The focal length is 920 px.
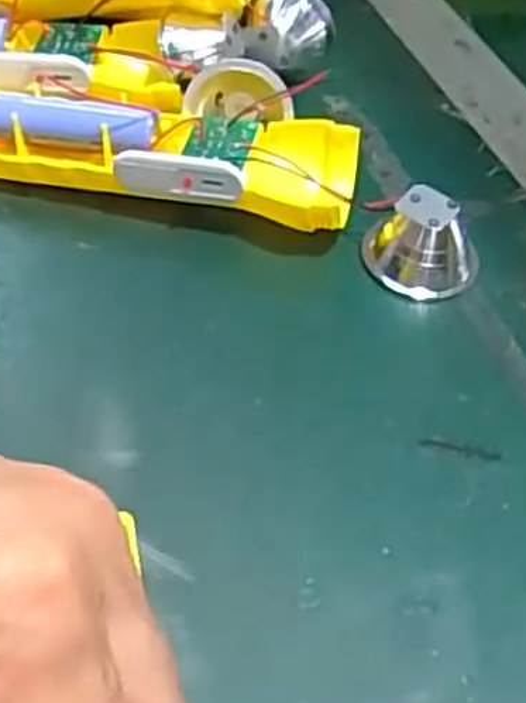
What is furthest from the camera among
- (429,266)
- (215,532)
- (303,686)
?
(429,266)

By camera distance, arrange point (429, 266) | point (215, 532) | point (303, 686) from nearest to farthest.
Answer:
point (303, 686) → point (215, 532) → point (429, 266)

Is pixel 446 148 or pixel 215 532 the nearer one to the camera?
pixel 215 532

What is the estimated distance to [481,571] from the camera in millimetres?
273

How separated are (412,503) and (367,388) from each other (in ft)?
0.14

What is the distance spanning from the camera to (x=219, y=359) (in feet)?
1.04

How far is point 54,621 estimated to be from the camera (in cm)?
15.6

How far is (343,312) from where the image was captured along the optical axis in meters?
0.33

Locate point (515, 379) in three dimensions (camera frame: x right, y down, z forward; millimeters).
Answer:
(88, 9, 316)

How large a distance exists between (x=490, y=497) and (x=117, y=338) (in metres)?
0.14

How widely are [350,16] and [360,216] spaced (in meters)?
0.15

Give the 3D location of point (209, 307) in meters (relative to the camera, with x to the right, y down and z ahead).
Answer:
(-0.019, -0.016, 0.333)

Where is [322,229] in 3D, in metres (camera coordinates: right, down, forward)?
(0.023, -0.047, 0.352)

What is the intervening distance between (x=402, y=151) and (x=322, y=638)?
8.75 inches

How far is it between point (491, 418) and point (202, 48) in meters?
0.20

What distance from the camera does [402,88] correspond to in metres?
0.42

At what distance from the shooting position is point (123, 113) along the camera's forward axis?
346 millimetres

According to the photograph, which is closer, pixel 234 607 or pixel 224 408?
pixel 234 607

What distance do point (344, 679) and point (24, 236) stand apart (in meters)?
0.20

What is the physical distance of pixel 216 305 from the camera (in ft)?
1.10

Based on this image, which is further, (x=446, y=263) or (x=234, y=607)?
(x=446, y=263)

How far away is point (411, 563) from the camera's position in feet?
0.90

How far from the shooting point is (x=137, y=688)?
0.17m
